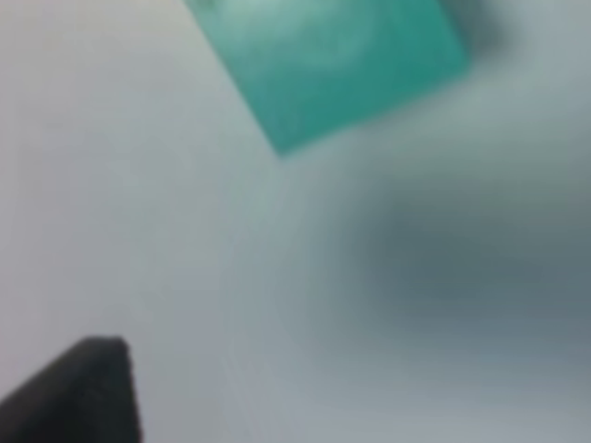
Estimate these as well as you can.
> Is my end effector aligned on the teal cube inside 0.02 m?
Nope.
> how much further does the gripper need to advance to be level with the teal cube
Around 0.043 m to go.
